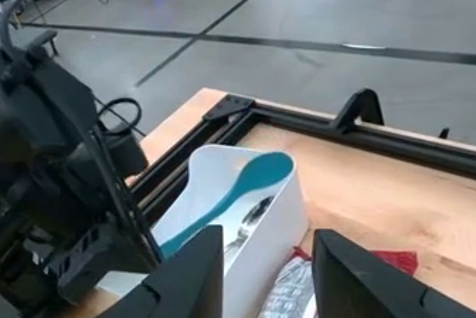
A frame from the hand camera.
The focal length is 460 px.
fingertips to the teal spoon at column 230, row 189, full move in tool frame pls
Left by 0.8 cm, then down by 15.4 cm, then forward by 39.6 cm

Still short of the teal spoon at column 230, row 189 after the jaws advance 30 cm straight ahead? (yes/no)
Yes

